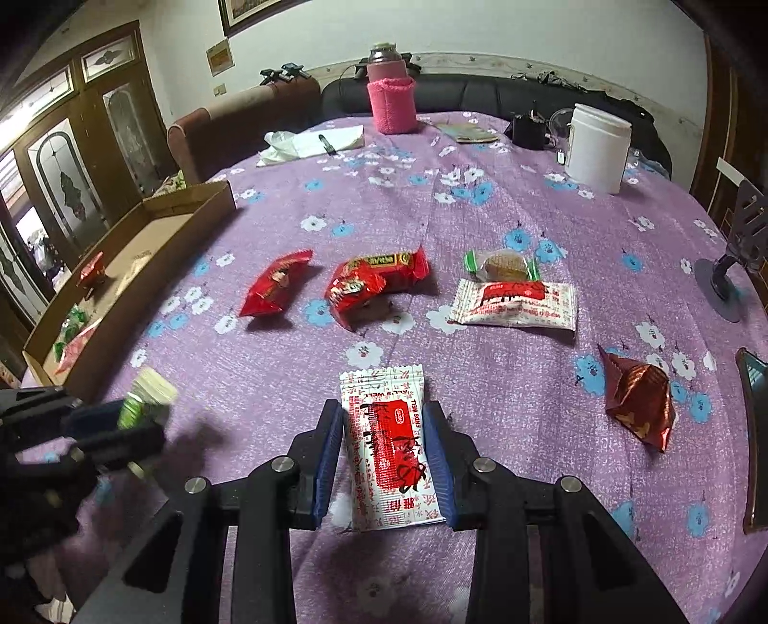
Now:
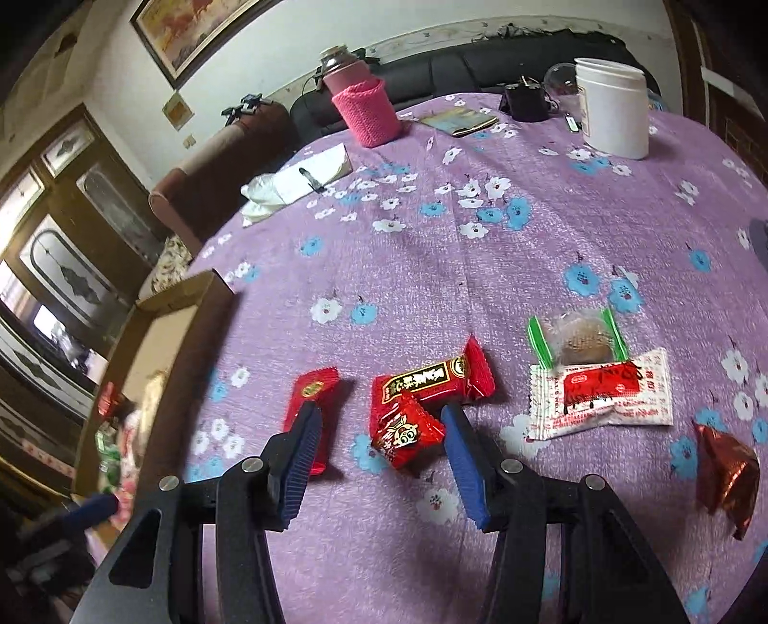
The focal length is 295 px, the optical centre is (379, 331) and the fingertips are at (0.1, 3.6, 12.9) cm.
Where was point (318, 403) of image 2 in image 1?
[289, 271]
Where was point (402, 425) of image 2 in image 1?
[352, 280]
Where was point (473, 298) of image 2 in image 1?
[428, 233]
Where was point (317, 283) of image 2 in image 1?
[310, 207]
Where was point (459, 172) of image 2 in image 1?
[448, 162]
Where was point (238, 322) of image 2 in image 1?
[233, 227]
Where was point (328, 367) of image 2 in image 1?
[303, 251]
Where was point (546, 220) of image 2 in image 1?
[501, 198]
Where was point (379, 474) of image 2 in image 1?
[322, 327]
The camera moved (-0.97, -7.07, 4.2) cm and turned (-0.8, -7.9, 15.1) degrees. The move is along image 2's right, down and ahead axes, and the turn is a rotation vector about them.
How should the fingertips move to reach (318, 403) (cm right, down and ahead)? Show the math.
Same point in image 1: (289, 271)
Lens distortion: small
Corrected for the turn = (289, 271) rotated by (0.8, 7.9, -15.1) degrees = (319, 288)
Disparity in y = 288 − 403 = -115 px
Pixels from centre = 288 − 331 = -43 px
Depth = (focal length × move down − pixels from centre × move ahead) / disparity = (295 × (-7.07) − (-43) × 4.2) / (-115) = (-2085.65 − (-180.6)) / (-115) = -1905.05 / (-115) = 16.6 cm
Right of the camera ≈ -3.6 cm
Down from the camera ≈ 4.2 cm
From the fingertips = (right, down, depth) − fingertips = (-3.6, 4.2, 16.6) − (0.1, 3.6, 12.9) = (-3.7, 0.6, 3.7) cm
Between the fingers? no
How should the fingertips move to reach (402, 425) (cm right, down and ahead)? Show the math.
Same point in image 1: (352, 280)
Lens distortion: small
Corrected for the turn = (352, 280) rotated by (0.8, 7.9, -15.1) degrees = (379, 280)
Disparity in y = 280 − 425 = -145 px
Pixels from centre = 280 − 331 = -51 px
Depth = (focal length × move down − pixels from centre × move ahead) / disparity = (295 × (-7.07) − (-51) × 4.2) / (-145) = (-2085.65 − (-214.2)) / (-145) = -1871.45 / (-145) = 12.9 cm
Right of the camera ≈ 1.0 cm
Down from the camera ≈ 4.3 cm
From the fingertips = (right, down, depth) − fingertips = (1.0, 4.3, 12.9) − (0.1, 3.6, 12.9) = (0.9, 0.7, 0.0) cm
Between the fingers? yes
